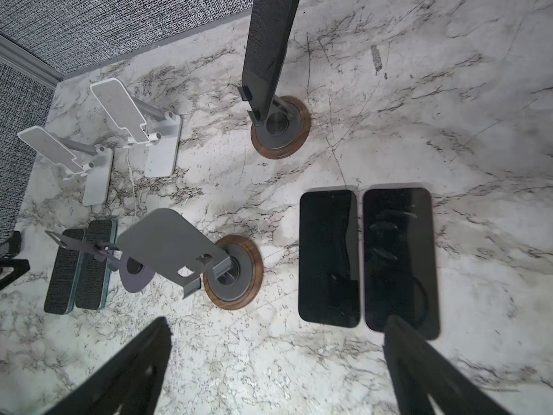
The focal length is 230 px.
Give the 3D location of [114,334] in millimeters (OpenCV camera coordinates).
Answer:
(-267, 195, 388)

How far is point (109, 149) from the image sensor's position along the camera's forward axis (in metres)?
0.48

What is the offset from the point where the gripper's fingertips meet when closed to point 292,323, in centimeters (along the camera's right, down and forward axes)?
(1.9, 8.5, 19.4)

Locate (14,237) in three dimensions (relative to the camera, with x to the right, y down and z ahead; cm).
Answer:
(-60.1, 6.5, 53.4)

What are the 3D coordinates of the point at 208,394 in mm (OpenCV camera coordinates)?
(-89, 228, 310)

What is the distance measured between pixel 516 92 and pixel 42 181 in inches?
35.63

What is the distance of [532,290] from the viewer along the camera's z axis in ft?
0.72

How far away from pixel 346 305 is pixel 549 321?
175 millimetres

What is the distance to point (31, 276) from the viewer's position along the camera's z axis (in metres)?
0.50

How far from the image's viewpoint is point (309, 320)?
278 mm

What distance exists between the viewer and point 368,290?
0.26 metres

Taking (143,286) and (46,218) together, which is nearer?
(143,286)

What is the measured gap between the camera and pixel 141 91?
19.92 inches

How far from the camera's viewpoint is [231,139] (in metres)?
0.39

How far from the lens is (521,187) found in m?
0.24

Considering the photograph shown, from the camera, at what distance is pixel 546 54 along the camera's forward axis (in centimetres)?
25.3

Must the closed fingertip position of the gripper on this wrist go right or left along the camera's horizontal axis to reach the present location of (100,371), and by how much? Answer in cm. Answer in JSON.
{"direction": "left", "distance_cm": 4.8}

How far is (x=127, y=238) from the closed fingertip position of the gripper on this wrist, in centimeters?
18.9

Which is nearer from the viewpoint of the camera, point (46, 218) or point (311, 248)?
point (311, 248)

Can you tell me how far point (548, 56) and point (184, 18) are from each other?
58.0 centimetres

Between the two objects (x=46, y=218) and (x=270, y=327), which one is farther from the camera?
(x=46, y=218)

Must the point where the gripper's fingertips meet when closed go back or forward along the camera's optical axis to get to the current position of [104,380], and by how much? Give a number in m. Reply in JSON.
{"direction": "back", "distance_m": 0.035}

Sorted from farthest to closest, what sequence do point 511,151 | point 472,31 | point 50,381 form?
point 50,381, point 472,31, point 511,151

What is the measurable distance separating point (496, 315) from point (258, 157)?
32.3 centimetres

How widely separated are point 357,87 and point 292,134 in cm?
10.9

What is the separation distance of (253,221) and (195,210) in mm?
111

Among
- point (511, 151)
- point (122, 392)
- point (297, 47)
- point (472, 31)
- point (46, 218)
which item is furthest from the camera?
point (46, 218)
